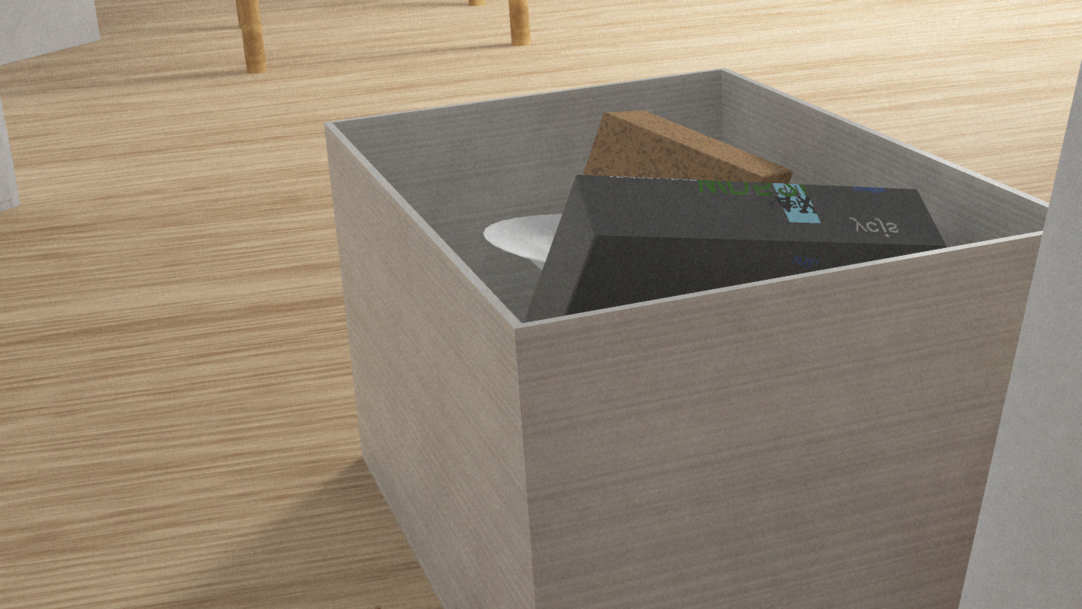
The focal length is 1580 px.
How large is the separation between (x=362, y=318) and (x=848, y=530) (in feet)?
1.153

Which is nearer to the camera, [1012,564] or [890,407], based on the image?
[1012,564]

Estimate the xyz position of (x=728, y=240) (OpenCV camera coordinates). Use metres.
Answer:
(0.082, -0.028, 0.693)

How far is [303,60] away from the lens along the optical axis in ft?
7.466

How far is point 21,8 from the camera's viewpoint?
138.7 centimetres

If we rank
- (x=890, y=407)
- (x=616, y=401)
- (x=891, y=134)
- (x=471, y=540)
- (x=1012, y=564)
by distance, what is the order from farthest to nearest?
(x=891, y=134)
(x=471, y=540)
(x=890, y=407)
(x=616, y=401)
(x=1012, y=564)

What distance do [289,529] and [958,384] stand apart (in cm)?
42.5

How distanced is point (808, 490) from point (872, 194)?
15.8 cm

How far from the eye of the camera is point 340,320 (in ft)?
4.108

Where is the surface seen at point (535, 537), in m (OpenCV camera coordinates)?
(-0.002, 0.093, 0.627)

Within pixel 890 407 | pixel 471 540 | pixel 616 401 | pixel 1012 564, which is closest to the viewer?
pixel 1012 564

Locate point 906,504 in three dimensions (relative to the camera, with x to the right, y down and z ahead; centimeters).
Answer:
(15.8, 8.6, 68.1)

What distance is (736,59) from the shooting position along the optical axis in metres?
2.087

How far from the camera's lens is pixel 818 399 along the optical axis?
64.9cm

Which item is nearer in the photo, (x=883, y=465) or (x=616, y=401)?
(x=616, y=401)

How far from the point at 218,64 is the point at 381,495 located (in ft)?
4.782

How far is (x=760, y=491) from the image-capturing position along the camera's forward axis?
0.654 m

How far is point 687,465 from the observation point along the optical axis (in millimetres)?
639

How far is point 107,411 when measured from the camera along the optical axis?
1109mm

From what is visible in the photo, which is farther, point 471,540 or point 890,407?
point 471,540

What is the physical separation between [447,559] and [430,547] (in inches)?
1.52

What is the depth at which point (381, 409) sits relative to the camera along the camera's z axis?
35.91 inches

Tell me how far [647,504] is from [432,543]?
22.0 cm
